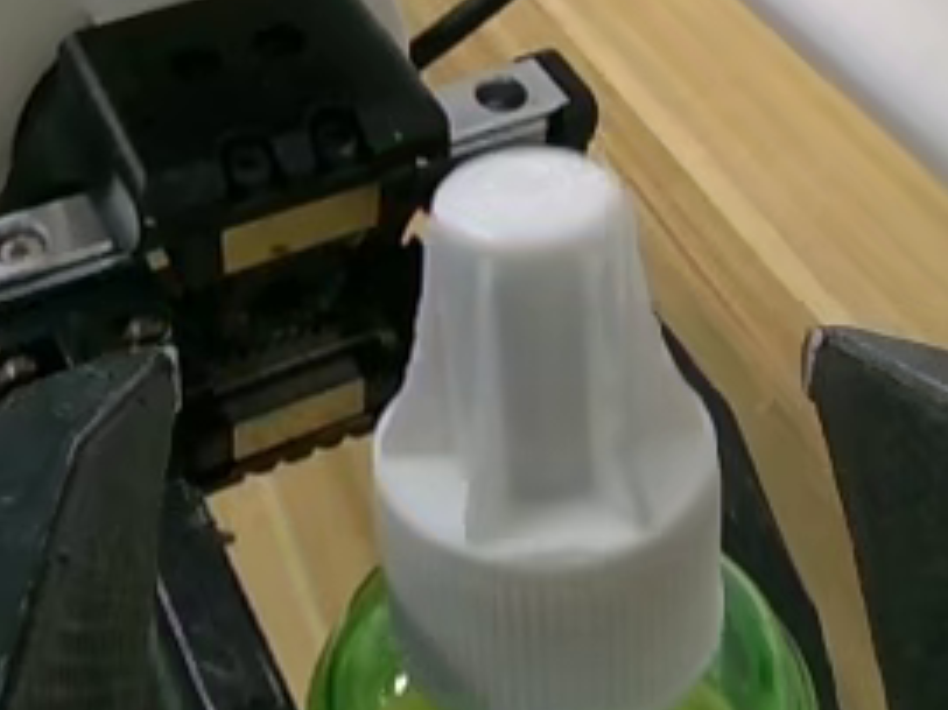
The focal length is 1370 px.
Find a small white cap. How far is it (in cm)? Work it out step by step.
Location: (547, 487)
Edges: (375, 452), (714, 442)
Size in the image = √((714 − 375)² + (452 − 442)²) = 339 px
True size ≈ 2.5 cm
Depth = focal length × true size ÷ size in the image = 1370 × 2.5 ÷ 339 = 10.1 cm
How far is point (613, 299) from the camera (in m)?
0.09
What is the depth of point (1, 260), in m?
0.15
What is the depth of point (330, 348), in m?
0.17
